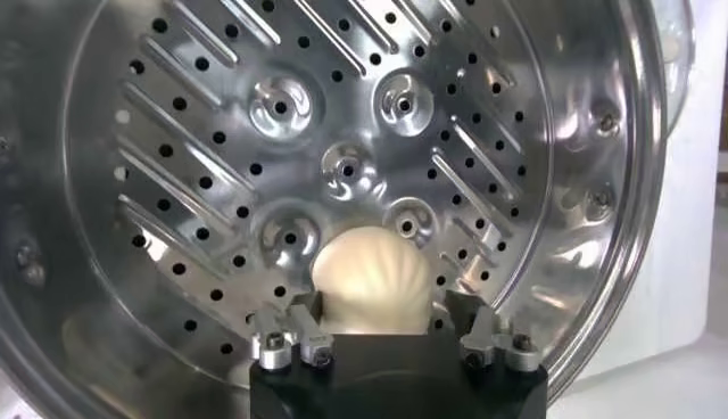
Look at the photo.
Work out how far point <303, 341> is from the camera's viewpoint.
Seen from the camera, point <303, 341> lies at a depth of 0.150 m.
Which of these two is further from the camera: point <528, 348>, point <238, 72>?
Of the two, point <528, 348> and point <238, 72>, the farther is point <238, 72>.
Let me know the depth of point <683, 115>.
The estimated depth of point <683, 115> from the camera is 0.472 m.
How far off is point <192, 368> from whoever took this picture?
The distance between the lens and point <192, 368> is 0.199 m.
What is the depth value of point <325, 212>?
Point <325, 212> lies at roughly 0.218 m from the camera.
